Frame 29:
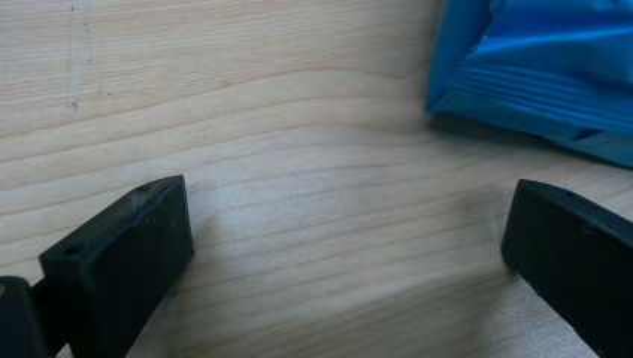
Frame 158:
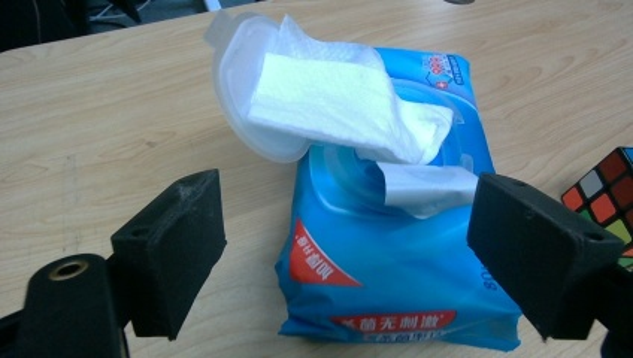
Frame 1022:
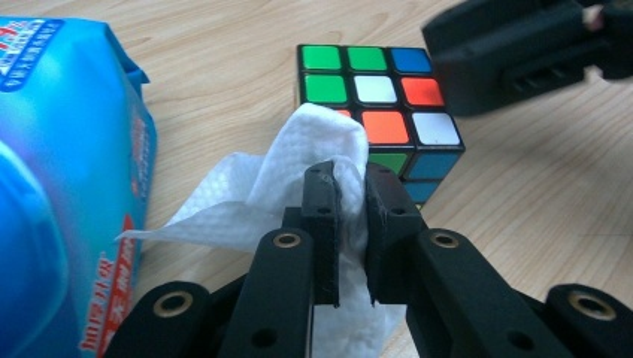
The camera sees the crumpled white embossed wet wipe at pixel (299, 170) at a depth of 88 millimetres.
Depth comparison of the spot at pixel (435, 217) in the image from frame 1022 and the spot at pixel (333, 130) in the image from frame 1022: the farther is the spot at pixel (435, 217) in the image from frame 1022.
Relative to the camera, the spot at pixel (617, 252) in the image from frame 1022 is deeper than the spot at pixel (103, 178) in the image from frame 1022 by 57 millimetres.
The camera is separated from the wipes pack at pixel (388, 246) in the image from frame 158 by 139 millimetres.
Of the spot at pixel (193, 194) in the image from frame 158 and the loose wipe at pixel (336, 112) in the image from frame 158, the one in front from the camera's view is the spot at pixel (193, 194) in the image from frame 158.
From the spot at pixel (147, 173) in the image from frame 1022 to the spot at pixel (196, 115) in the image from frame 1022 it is 50 millimetres.
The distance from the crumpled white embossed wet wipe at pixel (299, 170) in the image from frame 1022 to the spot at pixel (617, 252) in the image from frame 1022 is 171 millimetres.
